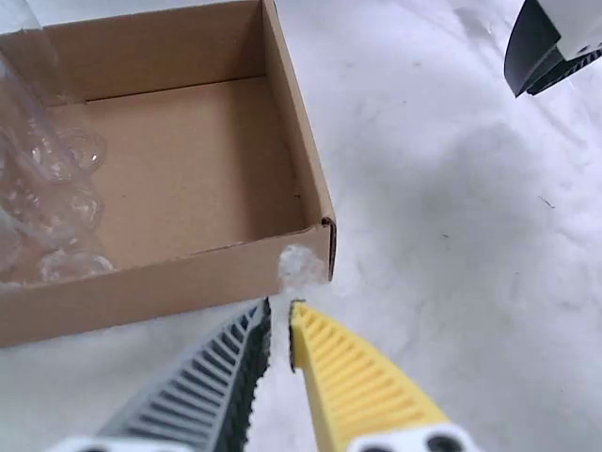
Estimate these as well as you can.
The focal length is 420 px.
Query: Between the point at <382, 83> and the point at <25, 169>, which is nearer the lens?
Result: the point at <25, 169>
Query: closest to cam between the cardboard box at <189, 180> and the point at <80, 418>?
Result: the point at <80, 418>
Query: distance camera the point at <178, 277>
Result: around 17.1 centimetres
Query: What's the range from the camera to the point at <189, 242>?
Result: around 23.0 centimetres
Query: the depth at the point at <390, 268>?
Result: around 22.0 centimetres
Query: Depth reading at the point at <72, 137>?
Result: around 25.3 centimetres
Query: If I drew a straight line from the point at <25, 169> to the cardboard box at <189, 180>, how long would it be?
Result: around 9.2 centimetres
